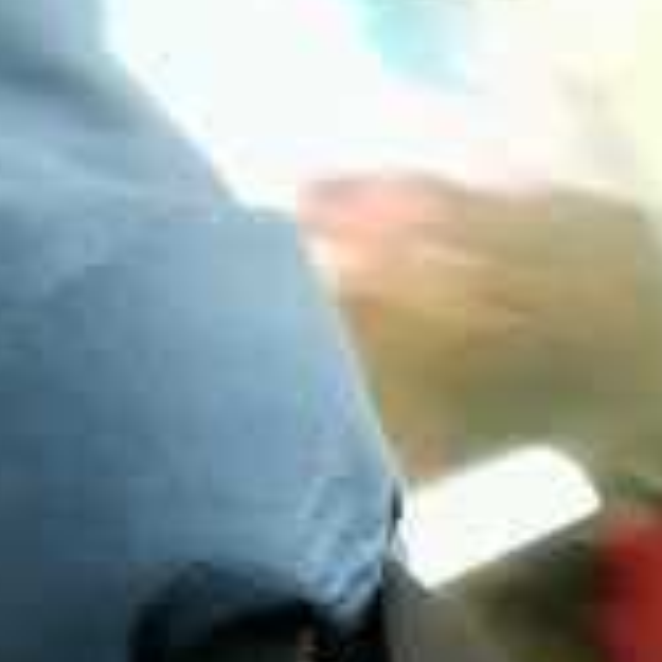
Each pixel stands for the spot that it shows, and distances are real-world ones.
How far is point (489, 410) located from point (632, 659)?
0.221 meters

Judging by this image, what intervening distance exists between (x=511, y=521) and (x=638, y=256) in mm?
417

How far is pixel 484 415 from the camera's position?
944mm

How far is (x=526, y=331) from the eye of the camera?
3.403ft

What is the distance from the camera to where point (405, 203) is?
3.396 feet

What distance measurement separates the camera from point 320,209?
965 millimetres

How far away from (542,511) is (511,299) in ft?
0.666

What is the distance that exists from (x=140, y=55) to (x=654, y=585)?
1.721 ft

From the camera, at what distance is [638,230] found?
1.248 m

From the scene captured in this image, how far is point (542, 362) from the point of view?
1026mm

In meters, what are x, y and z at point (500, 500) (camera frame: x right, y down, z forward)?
(0.121, 0.121, 0.901)

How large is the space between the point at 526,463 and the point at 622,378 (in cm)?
18.3

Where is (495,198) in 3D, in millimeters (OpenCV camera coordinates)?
(144, -116, 1123)

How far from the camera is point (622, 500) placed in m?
0.976

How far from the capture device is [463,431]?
92.0 cm

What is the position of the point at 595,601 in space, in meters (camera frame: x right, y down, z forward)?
(0.180, 0.183, 0.852)

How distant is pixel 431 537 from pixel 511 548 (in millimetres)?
68

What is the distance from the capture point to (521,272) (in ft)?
3.545
